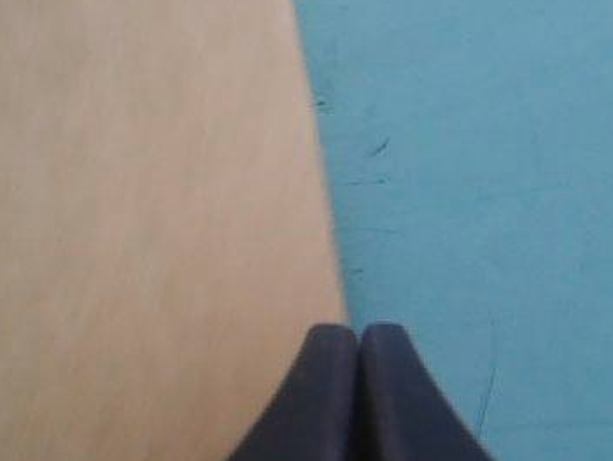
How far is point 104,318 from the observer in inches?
8.86

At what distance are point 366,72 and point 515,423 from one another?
0.351ft

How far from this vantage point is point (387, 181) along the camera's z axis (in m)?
0.243

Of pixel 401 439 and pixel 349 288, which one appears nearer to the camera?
pixel 401 439

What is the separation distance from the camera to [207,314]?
226mm

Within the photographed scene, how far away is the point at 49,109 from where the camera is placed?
0.243m

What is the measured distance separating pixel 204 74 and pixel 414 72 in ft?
0.203

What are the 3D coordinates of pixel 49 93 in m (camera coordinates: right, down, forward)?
(-0.072, -0.038, 0.244)

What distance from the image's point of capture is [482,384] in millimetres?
223

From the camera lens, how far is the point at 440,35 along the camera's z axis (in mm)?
257

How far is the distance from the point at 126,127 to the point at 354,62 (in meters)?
0.069

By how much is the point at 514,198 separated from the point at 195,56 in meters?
0.100

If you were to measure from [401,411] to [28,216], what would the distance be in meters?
0.163

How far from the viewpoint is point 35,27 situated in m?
0.251

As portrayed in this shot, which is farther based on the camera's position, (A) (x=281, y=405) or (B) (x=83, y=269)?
(B) (x=83, y=269)

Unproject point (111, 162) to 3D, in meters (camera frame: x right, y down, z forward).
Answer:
(-0.053, -0.019, 0.238)

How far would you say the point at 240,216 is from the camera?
0.235 metres

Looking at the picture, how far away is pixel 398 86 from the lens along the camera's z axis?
253 millimetres

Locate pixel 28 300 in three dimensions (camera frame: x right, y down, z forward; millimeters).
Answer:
(-70, 17, 226)

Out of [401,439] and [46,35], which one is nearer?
[401,439]
